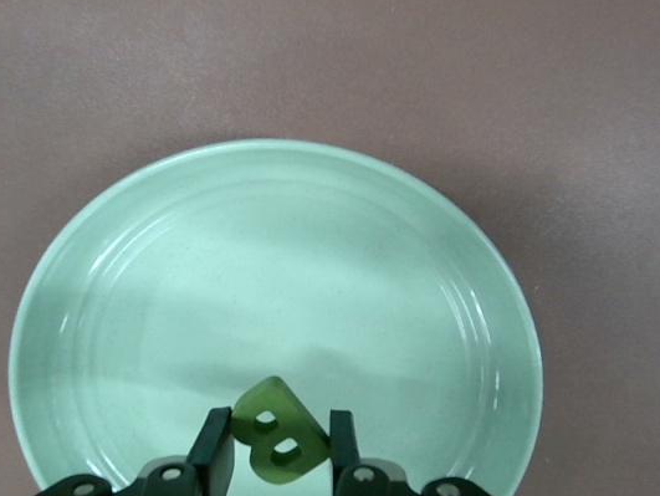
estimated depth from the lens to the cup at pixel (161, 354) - no cup in view
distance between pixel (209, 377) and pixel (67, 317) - 61 millimetres
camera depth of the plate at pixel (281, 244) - 188 millimetres
